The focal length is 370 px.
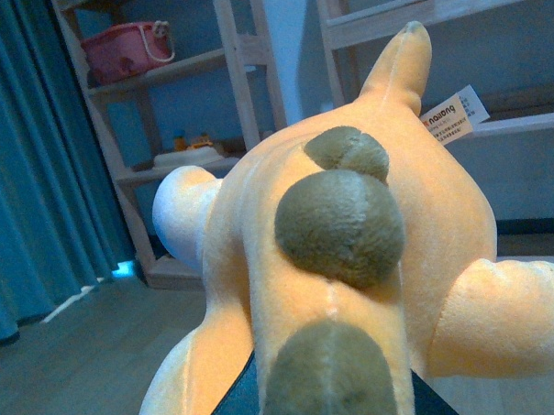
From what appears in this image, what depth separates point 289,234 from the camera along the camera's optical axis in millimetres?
65

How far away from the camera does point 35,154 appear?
1405mm

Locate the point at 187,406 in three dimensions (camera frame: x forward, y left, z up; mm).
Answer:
(104, 26, -57)

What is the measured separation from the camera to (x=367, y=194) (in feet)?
0.207

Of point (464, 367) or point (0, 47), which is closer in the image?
point (464, 367)

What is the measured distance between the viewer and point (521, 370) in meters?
0.120

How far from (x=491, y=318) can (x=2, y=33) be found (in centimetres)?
170.3

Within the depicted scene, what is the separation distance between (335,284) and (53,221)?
5.520ft

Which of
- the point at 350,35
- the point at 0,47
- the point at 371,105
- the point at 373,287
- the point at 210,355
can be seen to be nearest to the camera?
the point at 373,287

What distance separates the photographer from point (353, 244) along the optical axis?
0.195 feet

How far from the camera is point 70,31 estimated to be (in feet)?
4.055

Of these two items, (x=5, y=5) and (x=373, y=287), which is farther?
(x=5, y=5)

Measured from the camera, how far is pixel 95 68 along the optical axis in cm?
118.9

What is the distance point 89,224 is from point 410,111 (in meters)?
1.596

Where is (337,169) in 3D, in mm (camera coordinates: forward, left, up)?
(68, -11, 7)

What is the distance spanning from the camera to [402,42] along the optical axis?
0.602 ft

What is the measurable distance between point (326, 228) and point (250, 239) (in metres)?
0.020

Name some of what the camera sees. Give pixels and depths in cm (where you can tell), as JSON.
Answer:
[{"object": "paper label", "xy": [455, 117]}, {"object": "teal curtain", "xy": [32, 168], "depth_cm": 140.4}, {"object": "orange-yellow plush animal", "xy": [353, 258], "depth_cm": 6.0}]
